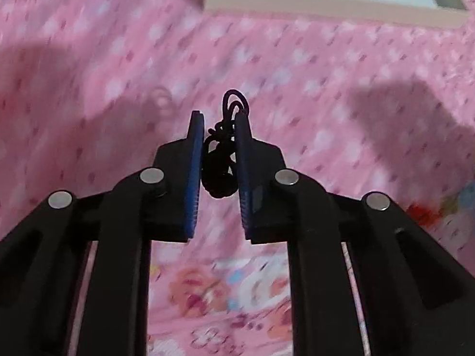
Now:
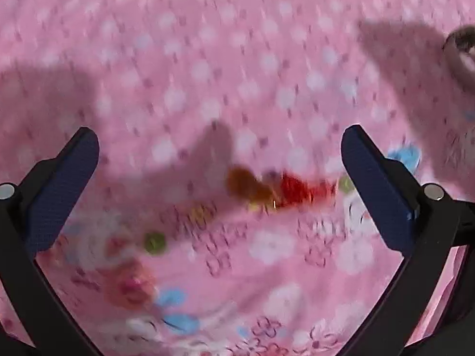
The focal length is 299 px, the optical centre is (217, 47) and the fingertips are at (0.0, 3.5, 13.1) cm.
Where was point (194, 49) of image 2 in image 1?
[330, 90]
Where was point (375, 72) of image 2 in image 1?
[458, 118]
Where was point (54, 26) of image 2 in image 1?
[171, 46]
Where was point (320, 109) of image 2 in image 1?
[426, 148]
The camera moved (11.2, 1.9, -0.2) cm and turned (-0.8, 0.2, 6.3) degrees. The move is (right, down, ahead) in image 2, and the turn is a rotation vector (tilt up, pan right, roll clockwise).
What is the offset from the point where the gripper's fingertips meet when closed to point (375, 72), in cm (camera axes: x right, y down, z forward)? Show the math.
Match in image 1: (458, 118)
Lens distortion: too large to triangulate
Depth ≈ 21.9 cm
Right of the camera ≈ 12.9 cm
Down from the camera ≈ 2.1 cm
Offset = (right, down, depth) - fingertips = (12.9, 2.1, 21.9) - (0.0, 3.5, 13.1) = (12.9, -1.4, 8.8) cm
Would the fingertips close on that exact spot? no
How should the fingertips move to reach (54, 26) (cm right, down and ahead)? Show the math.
Match in image 1: (171, 46)
Lens distortion: too large to triangulate
Depth ≈ 24.1 cm
Right of the camera ≈ -14.8 cm
Down from the camera ≈ -1.9 cm
Offset = (right, down, depth) - fingertips = (-14.8, -1.9, 24.1) - (0.0, 3.5, 13.1) = (-14.8, -5.4, 11.0) cm
Would the fingertips close on that exact spot? no
